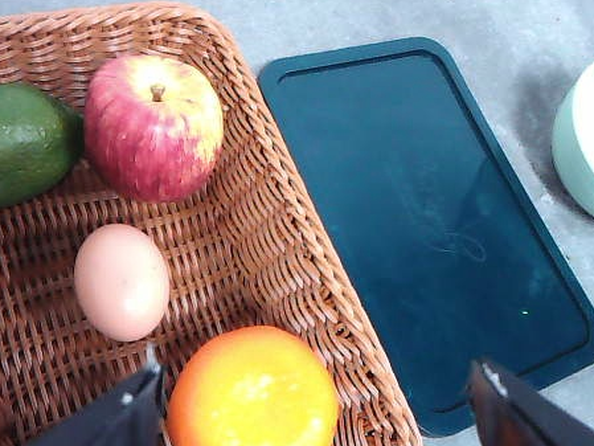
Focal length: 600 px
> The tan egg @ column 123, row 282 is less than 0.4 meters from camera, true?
yes
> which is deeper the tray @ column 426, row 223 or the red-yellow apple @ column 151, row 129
the tray
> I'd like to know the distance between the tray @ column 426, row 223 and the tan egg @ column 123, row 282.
0.211 meters
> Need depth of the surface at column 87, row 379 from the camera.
0.304 meters
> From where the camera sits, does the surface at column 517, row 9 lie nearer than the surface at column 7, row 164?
no
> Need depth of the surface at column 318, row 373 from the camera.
0.276 meters
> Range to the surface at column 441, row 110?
0.455 meters
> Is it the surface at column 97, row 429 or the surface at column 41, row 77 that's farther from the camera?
the surface at column 41, row 77
